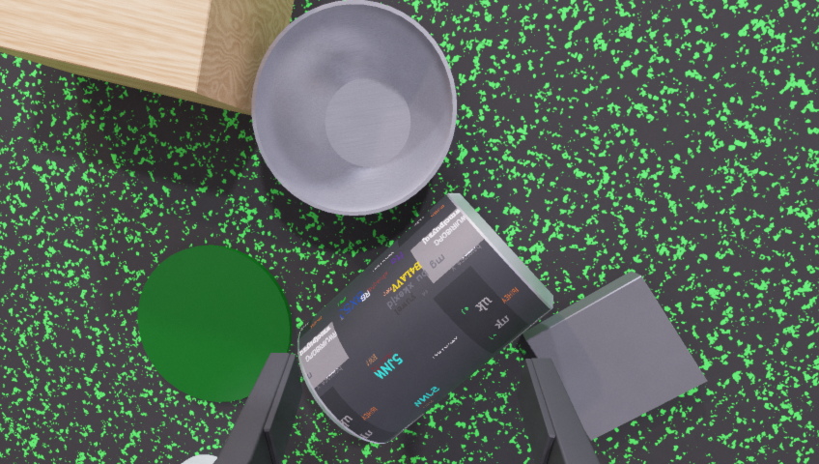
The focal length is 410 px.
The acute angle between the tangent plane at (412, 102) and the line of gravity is 50°.
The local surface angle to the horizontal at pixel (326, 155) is 41°.
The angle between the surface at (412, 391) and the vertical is 64°.
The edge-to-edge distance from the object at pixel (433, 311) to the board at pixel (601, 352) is 2 cm.
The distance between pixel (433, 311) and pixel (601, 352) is 12 cm.
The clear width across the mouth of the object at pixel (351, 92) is 10 cm.
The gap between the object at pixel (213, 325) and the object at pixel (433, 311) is 3 cm.
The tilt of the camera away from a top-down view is 9°.
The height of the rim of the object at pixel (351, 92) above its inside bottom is 4 cm.
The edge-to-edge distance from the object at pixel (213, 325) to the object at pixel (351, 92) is 6 cm.
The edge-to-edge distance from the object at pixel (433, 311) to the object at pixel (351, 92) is 1 cm.
